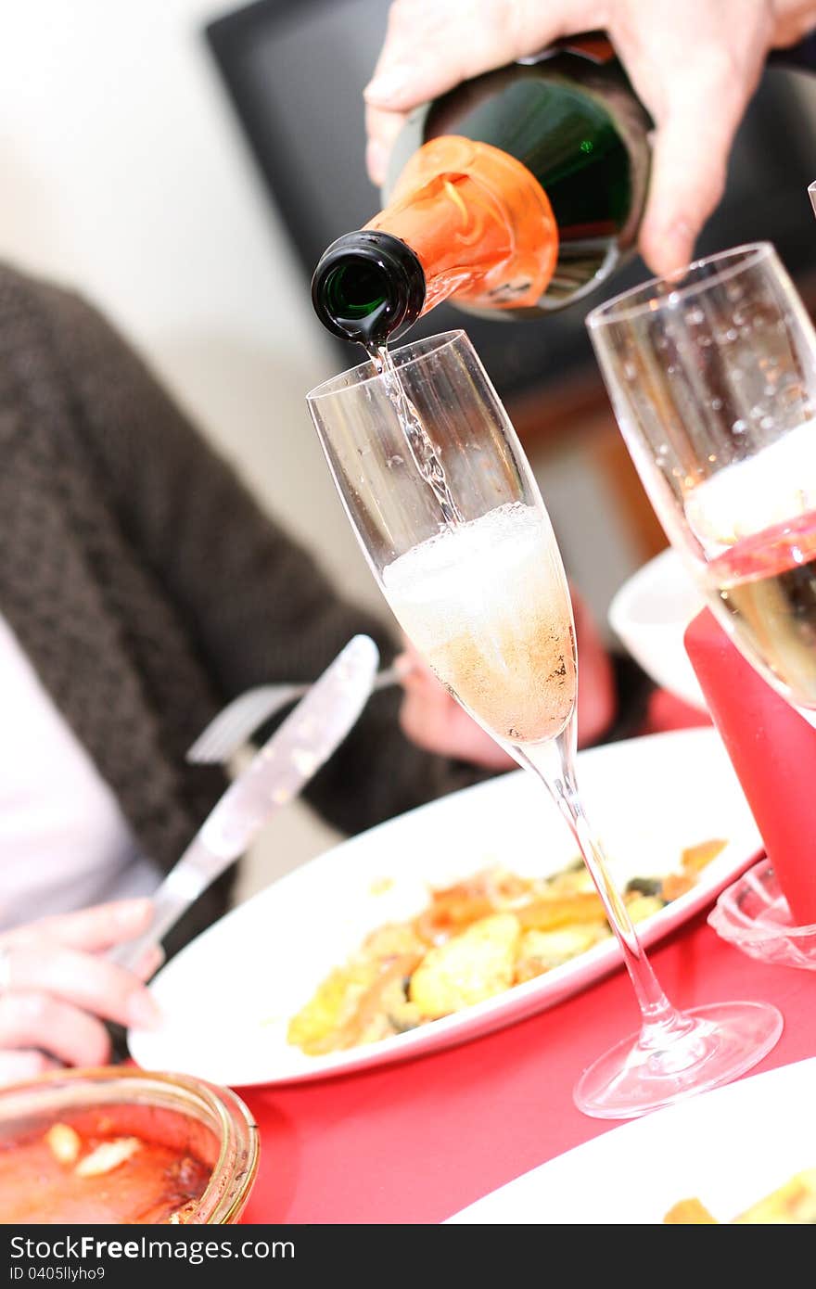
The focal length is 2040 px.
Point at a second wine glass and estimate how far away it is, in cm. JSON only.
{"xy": [508, 647], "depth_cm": 51.9}
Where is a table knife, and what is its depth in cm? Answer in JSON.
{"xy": [264, 787], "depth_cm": 70.8}
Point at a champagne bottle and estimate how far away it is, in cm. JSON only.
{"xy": [498, 198], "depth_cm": 60.8}
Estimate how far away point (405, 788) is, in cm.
101.9
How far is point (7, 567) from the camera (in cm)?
101.3
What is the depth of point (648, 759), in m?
0.66
